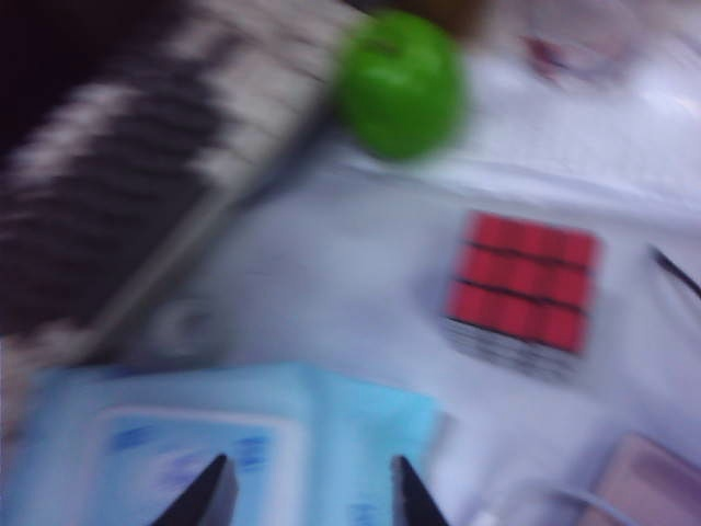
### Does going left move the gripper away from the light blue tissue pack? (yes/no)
No

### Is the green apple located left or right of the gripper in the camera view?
Right

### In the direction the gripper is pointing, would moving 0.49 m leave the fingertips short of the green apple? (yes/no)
No

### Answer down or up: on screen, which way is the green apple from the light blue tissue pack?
Up

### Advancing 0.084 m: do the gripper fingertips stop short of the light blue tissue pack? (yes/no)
Yes

